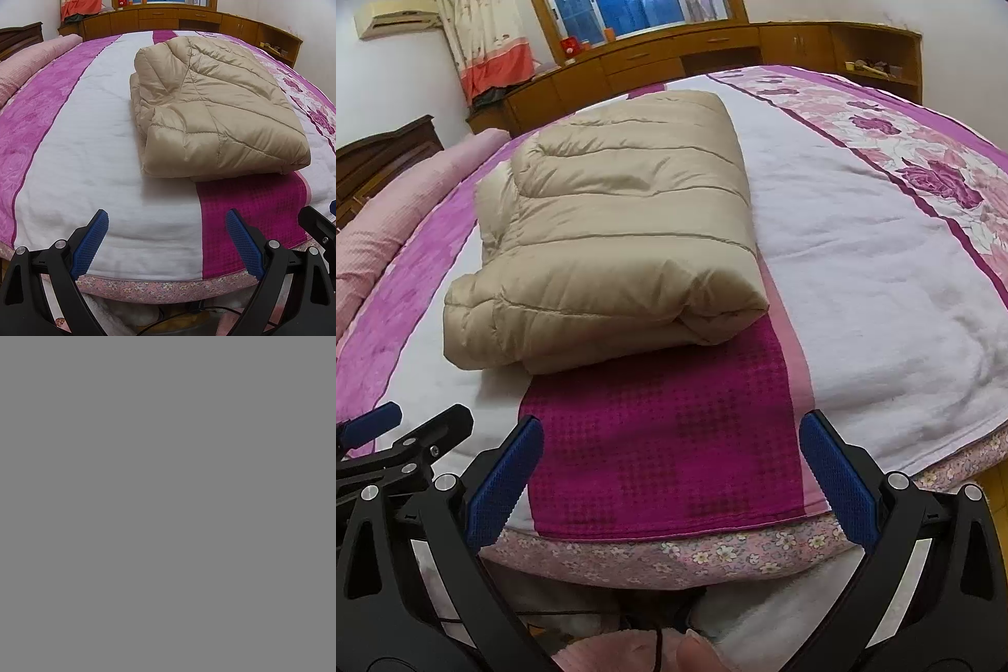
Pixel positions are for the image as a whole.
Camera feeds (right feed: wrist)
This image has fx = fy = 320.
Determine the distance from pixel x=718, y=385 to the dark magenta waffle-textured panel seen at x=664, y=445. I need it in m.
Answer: 0.049 m
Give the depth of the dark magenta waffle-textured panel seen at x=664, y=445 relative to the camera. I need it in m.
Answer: 0.185 m
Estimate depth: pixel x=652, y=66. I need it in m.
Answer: 1.569 m
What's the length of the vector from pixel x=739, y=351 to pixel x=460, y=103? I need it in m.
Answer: 2.823 m
